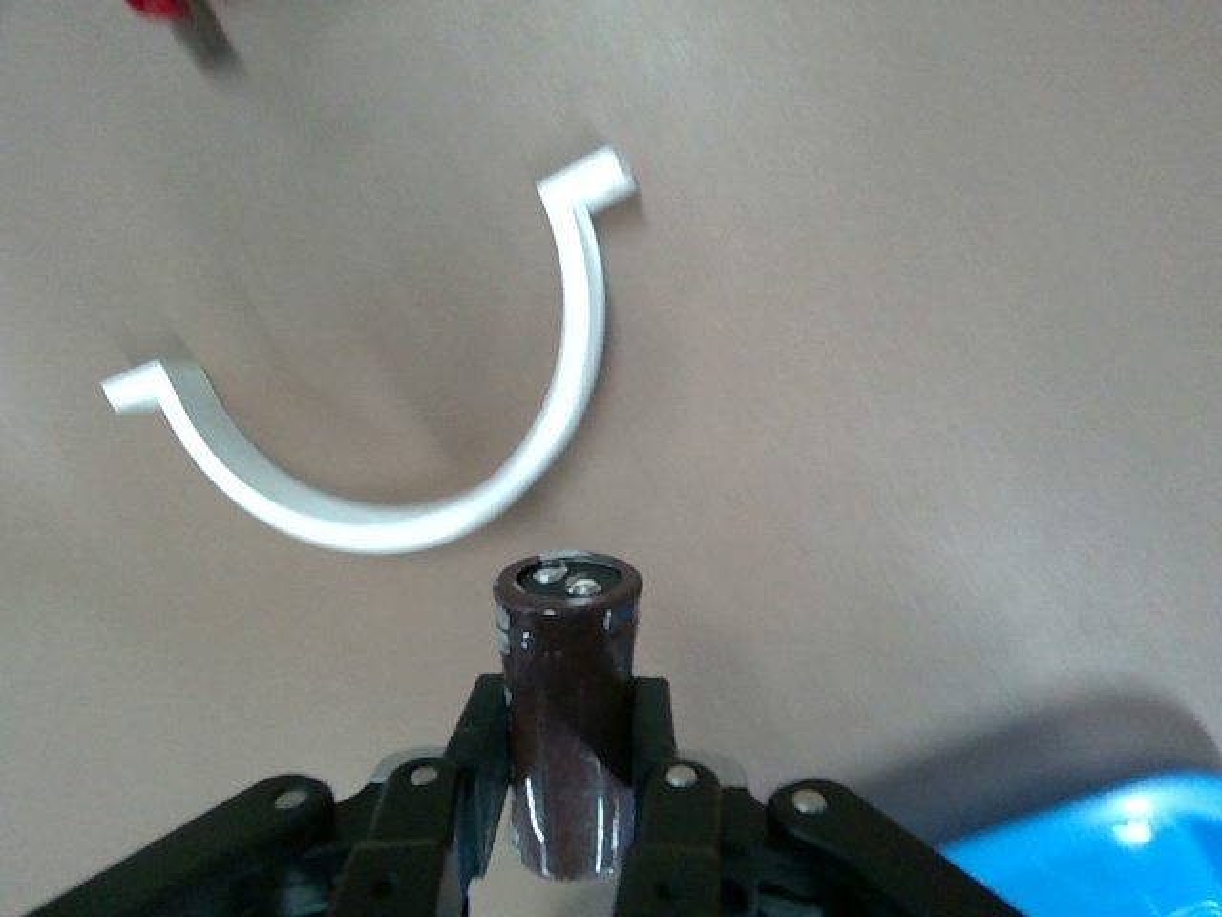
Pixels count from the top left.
1. Does the dark brown electrolytic capacitor stretch wider than 10 mm?
A) Yes
B) No
A
2. What's the depth of the curved white clip in this frame?
A) 417 mm
B) 60 mm
C) 219 mm
D) 115 mm
C
3. Sanity check: how long is the dark brown electrolytic capacitor really?
A) 43 mm
B) 67 mm
B
4. Estimate the distance from the camera to the dark brown electrolytic capacitor.
A) 91 mm
B) 141 mm
C) 38 mm
D) 59 mm
B
